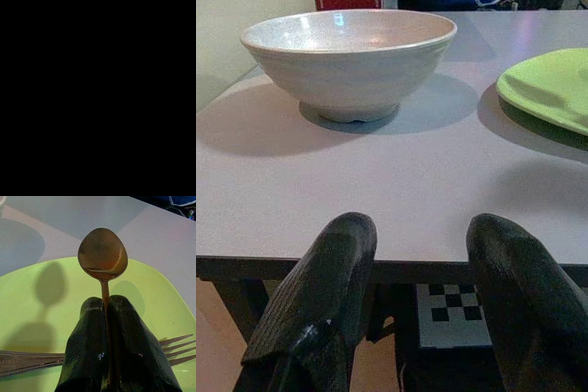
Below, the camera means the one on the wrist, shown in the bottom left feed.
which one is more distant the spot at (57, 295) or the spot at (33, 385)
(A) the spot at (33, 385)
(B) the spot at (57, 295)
(B) the spot at (57, 295)
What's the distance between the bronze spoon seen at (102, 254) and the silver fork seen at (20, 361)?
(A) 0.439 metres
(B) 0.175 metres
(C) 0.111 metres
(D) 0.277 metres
(C) 0.111 metres
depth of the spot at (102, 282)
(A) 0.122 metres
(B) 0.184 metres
(A) 0.122 metres
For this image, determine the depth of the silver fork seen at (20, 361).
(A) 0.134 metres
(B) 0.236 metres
(A) 0.134 metres
